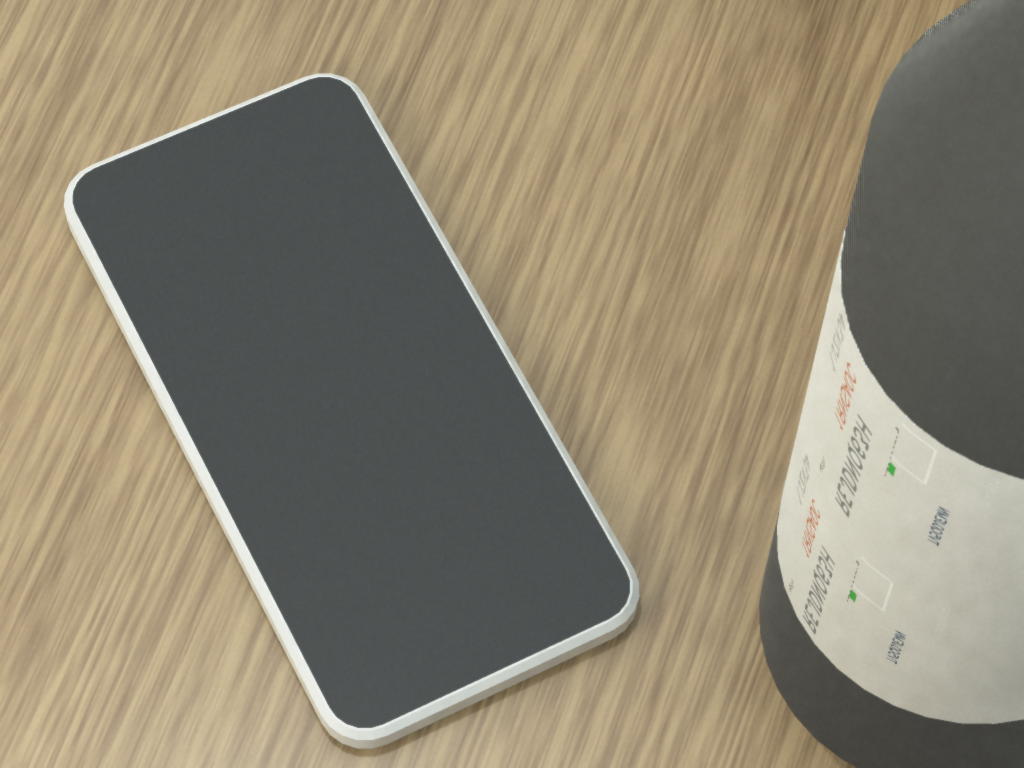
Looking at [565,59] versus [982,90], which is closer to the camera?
[982,90]

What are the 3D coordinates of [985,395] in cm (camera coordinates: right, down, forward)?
(7.5, 0.2, 50.2)

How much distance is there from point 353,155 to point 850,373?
20.0cm

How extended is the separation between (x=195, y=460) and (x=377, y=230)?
0.068m

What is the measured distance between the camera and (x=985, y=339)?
0.490 m

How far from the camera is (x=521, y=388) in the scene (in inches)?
26.96

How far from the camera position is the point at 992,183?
1.563ft

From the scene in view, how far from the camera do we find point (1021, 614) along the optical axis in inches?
22.41

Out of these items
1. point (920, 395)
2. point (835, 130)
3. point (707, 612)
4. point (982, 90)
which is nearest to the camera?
point (982, 90)

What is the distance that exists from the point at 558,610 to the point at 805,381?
8.0 cm

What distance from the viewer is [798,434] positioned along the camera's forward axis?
0.601 meters

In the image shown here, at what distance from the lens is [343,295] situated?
0.694 m

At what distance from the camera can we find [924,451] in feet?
1.737

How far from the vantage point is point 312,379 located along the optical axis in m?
0.685

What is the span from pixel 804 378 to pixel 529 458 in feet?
0.216

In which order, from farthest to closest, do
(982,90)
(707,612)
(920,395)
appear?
(707,612) > (920,395) > (982,90)

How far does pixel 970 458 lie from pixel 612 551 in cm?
15.8

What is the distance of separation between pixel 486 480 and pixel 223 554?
0.058 meters

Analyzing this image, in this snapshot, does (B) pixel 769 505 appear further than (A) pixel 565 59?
No

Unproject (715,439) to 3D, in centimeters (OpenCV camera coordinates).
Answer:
(4.4, 1.2, 69.0)

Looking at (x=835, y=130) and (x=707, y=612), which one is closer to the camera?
(x=707, y=612)

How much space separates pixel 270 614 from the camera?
0.662 metres

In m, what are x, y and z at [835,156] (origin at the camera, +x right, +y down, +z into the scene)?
(0.074, -0.052, 0.722)
